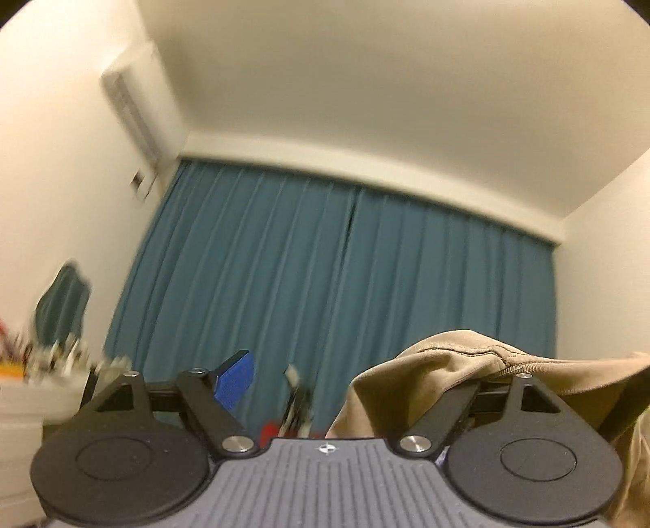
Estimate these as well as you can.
The spot at (x=128, y=243) is how far from the camera? (in meters)
=> 1.85 metres
How far does the camera sit from the spot at (x=327, y=414)? (in meters)
=> 1.67 metres
Depth to the spot at (x=67, y=289), please. (in meters)
=> 1.25 metres
Tell me the distance from the viewpoint to the spot at (x=482, y=129). (in meters)
=> 1.48 metres
how far apart the spot at (x=293, y=52) and the spot at (x=482, y=129)
(in meters)
=> 1.19 metres
the camera and the spot at (x=342, y=322) more than 4 metres apart?
=> no
How far into the scene is the spot at (x=376, y=290), counting from the camera? (in meters)
=> 1.89 metres
